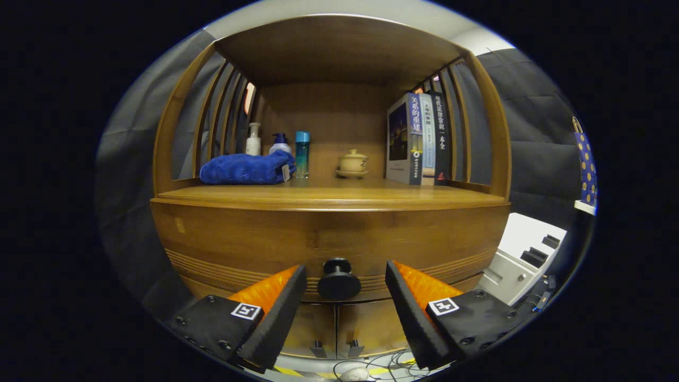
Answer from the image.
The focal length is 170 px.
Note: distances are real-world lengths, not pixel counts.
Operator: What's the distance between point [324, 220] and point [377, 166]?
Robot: 40.8 centimeters.
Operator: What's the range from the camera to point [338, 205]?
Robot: 16.8 centimeters.
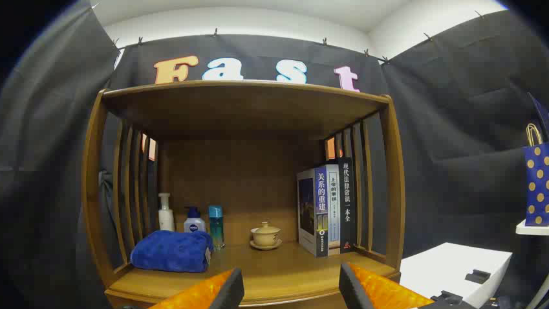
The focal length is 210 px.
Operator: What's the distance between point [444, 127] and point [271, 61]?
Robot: 117.4 centimeters.
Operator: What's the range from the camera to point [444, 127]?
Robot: 99.9 centimeters.
